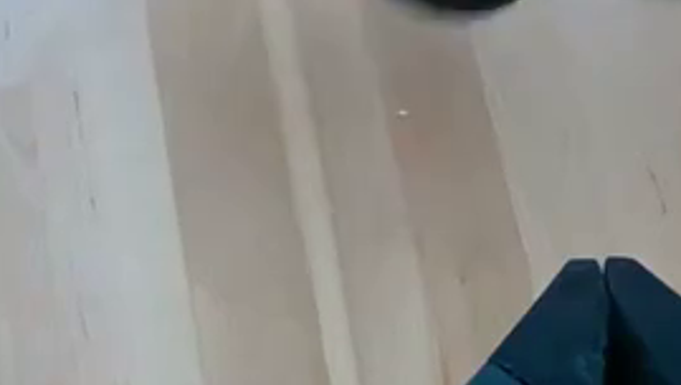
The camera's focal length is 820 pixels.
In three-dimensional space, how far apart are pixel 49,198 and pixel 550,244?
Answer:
around 20.9 centimeters
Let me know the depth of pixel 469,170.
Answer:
around 37.3 centimeters
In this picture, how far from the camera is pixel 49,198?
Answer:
around 35.4 centimeters
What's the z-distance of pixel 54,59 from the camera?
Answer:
around 37.0 centimeters
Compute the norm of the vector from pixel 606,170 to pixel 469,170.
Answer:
around 6.8 centimeters
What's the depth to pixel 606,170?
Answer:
around 37.9 centimeters
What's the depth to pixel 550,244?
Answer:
around 36.6 centimeters
